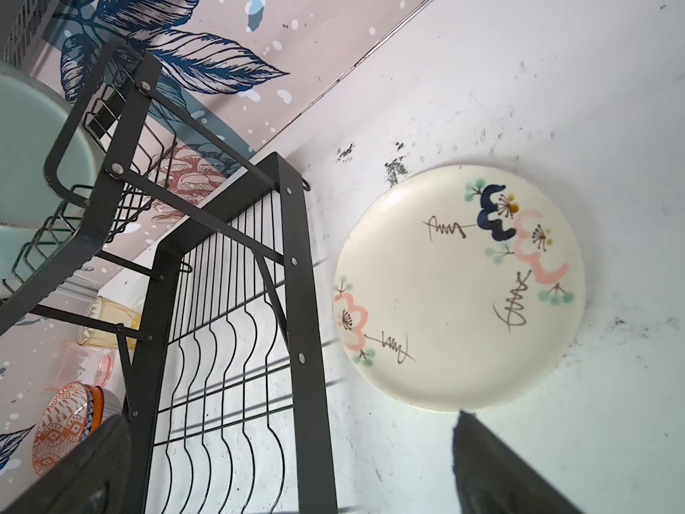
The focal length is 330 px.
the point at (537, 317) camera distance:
26 cm.
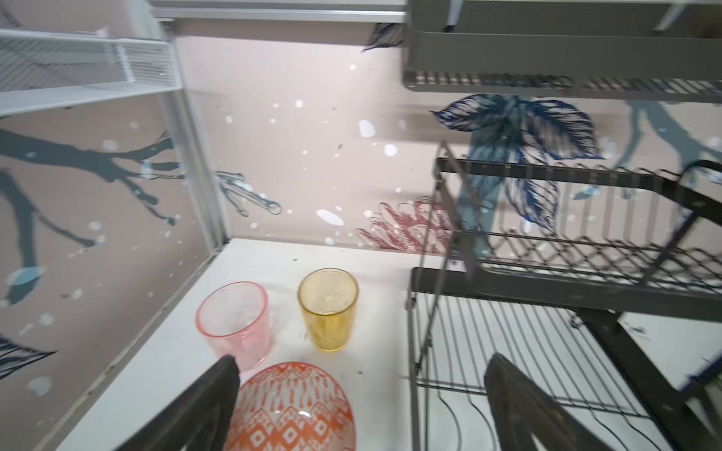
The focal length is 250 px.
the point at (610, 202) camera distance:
52 cm.
